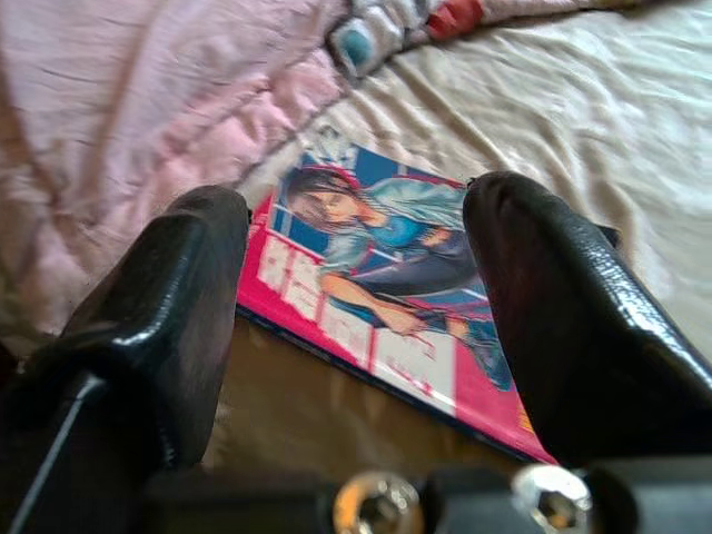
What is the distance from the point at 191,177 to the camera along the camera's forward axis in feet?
0.935

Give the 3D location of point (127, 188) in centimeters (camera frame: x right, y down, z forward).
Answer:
(-13.7, -4.6, 27.1)

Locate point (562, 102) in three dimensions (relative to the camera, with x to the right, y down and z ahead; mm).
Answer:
(184, -141, 387)

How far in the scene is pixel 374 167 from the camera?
1.013 feet

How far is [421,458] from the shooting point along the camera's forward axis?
218 millimetres

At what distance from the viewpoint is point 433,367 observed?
226 millimetres

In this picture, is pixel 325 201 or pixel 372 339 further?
pixel 325 201

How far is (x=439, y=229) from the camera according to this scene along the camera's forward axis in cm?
27.7

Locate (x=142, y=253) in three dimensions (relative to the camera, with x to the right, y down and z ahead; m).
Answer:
(-0.029, -0.001, 0.062)

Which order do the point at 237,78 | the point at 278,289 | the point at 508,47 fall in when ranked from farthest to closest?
the point at 508,47
the point at 237,78
the point at 278,289

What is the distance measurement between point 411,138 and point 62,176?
0.237 metres

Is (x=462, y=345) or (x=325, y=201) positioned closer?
(x=462, y=345)

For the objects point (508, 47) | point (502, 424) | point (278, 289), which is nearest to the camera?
point (502, 424)

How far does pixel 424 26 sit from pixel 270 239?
0.284 metres

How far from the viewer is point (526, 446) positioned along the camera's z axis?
204 millimetres

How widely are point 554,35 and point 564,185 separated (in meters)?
0.227

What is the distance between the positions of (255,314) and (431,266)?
104mm

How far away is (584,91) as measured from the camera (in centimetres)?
40.0

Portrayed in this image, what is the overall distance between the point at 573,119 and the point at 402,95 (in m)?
0.147

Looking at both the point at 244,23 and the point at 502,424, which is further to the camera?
the point at 244,23

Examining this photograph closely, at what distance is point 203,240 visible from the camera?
0.220 feet

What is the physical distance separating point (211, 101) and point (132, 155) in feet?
0.238

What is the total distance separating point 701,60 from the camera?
0.444 m
